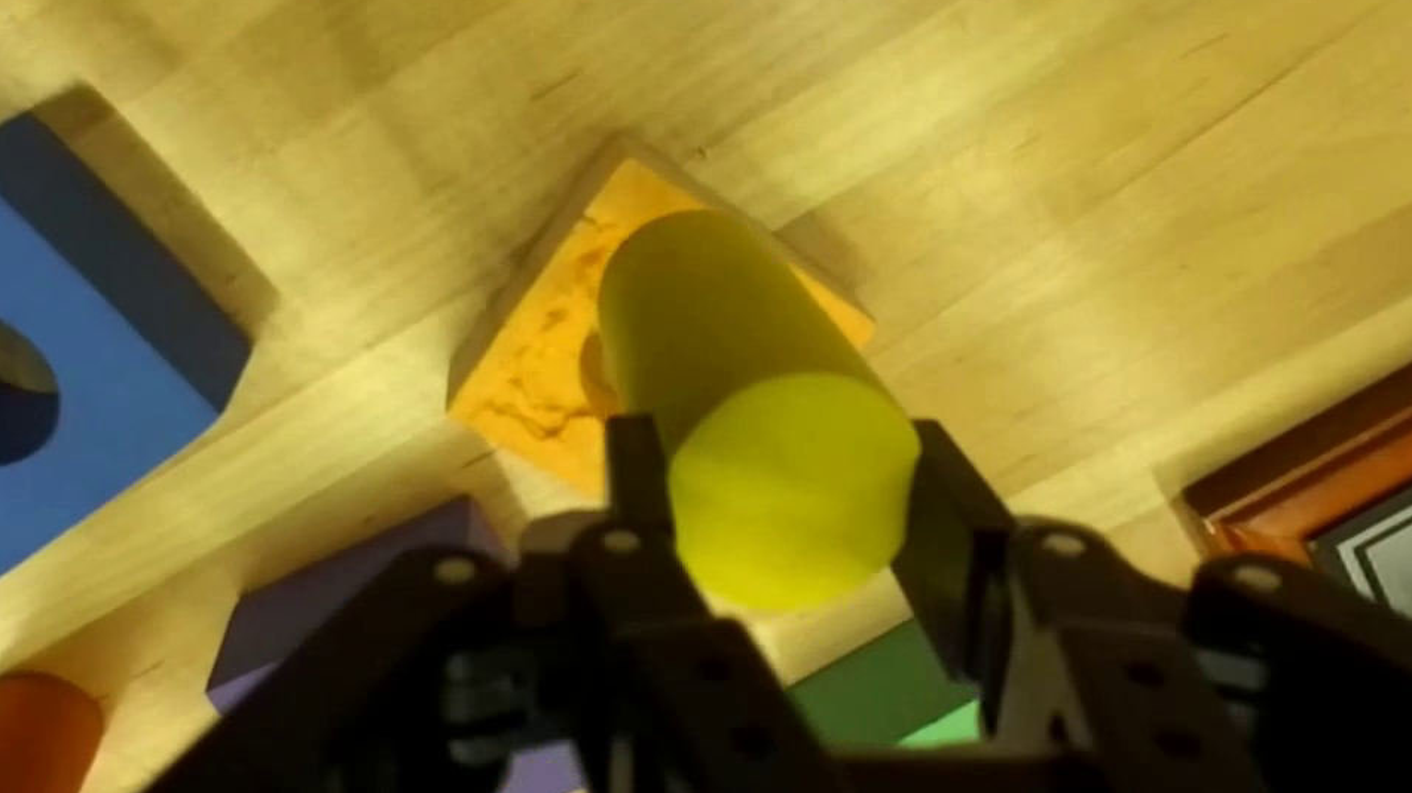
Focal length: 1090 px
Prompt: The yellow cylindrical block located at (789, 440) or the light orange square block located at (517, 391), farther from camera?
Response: light orange square block

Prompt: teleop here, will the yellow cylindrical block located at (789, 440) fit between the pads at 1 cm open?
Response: no

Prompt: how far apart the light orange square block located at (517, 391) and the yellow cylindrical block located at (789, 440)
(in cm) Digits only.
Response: 11.6

